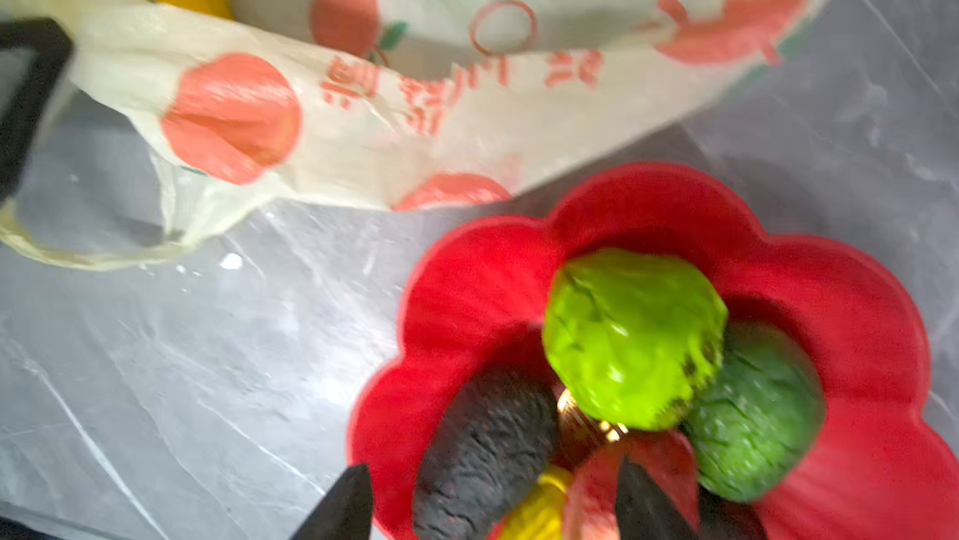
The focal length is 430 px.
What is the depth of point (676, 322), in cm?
15.7
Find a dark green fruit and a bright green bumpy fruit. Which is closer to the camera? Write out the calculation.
Dark green fruit: at (490, 452), depth: about 18.9 cm
Bright green bumpy fruit: at (635, 321), depth: about 15.9 cm
Compare the depths: 15.9 < 18.9
Answer: bright green bumpy fruit
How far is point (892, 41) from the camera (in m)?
0.199
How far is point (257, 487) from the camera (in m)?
0.277
